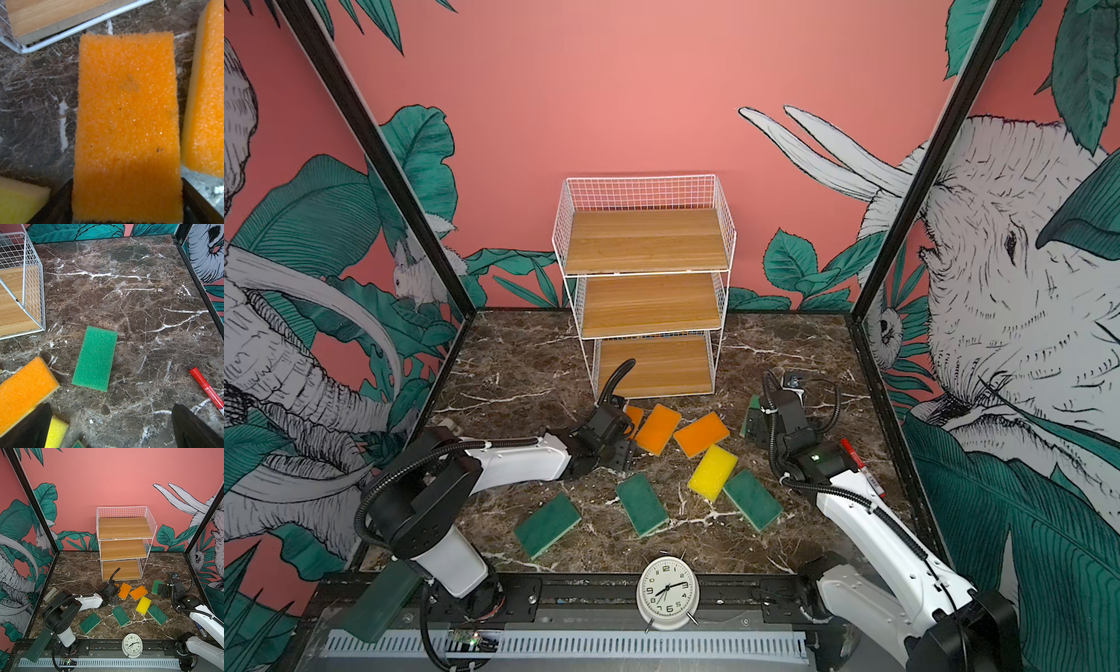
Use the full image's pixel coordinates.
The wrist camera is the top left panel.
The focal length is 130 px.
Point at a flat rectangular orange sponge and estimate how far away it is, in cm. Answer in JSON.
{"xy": [126, 111], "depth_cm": 8.4}
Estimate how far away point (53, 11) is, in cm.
10.5
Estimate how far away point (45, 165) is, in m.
0.10
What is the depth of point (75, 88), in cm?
11.1
